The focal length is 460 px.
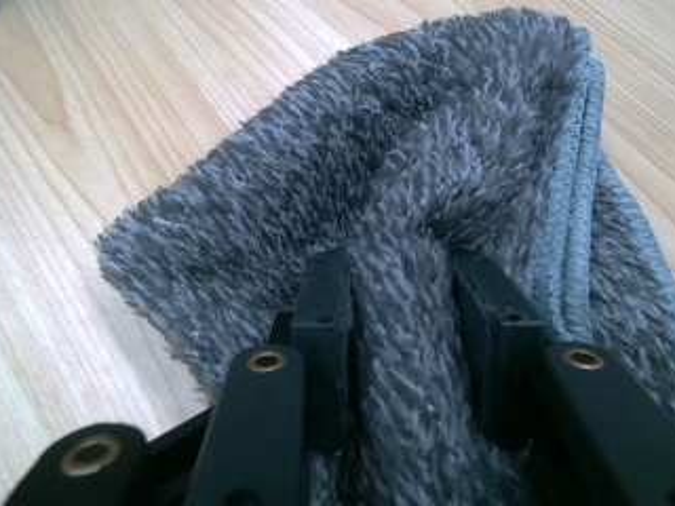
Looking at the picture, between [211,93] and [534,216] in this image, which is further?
[211,93]

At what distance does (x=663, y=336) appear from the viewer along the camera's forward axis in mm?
90

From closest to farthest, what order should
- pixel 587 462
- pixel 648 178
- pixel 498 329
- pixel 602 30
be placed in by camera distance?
pixel 587 462 → pixel 498 329 → pixel 648 178 → pixel 602 30

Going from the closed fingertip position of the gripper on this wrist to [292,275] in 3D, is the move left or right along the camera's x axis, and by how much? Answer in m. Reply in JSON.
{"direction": "left", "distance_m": 0.023}

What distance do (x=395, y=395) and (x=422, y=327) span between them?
0.013m

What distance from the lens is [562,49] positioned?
0.394ft

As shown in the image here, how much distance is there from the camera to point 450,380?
7.7cm

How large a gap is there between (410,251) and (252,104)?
8.0 centimetres

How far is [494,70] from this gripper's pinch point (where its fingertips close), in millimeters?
60

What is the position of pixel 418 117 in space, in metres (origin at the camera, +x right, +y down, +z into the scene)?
(0.020, -0.033, 0.111)

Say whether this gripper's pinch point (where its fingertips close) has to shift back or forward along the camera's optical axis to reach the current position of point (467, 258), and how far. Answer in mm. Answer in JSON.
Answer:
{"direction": "back", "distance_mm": 20}

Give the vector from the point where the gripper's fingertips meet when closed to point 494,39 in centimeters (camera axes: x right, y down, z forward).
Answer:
(2.8, -6.6, 0.8)

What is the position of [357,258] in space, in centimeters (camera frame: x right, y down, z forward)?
(0.4, 0.1, 9.1)

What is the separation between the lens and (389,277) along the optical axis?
0.282ft

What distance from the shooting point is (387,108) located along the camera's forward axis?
0.109m

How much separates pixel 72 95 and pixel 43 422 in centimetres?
9.3

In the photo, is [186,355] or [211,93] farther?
[211,93]

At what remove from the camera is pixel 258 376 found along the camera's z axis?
0.213 ft

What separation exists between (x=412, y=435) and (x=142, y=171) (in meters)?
0.102

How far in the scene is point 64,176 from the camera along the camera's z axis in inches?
5.08

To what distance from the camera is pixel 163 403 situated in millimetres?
105

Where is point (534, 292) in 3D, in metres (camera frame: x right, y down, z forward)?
(0.041, 0.008, 0.093)

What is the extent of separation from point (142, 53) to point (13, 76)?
1.48 inches

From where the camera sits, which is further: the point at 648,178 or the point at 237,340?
the point at 648,178

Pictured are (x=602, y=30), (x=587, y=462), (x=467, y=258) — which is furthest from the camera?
(x=602, y=30)

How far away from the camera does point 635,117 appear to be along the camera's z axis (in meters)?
0.147
